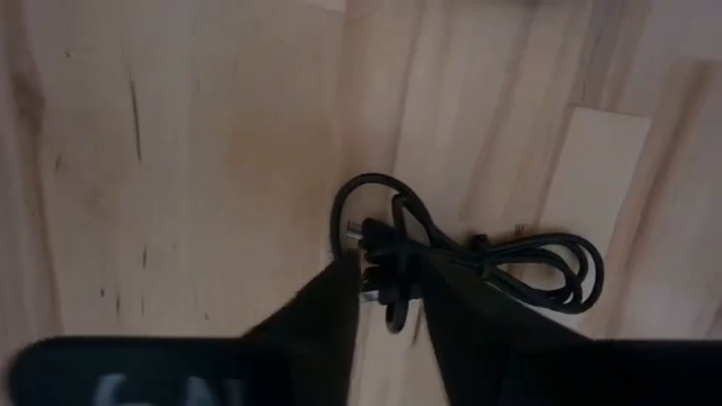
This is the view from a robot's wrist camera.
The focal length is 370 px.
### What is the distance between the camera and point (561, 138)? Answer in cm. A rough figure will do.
15 centimetres.

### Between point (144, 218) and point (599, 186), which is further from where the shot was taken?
Point (599, 186).

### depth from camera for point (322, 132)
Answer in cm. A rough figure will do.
13 centimetres.

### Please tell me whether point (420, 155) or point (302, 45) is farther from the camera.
Point (420, 155).

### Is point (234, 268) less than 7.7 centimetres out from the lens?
No.

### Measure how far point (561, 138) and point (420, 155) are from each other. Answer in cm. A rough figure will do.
6 centimetres.

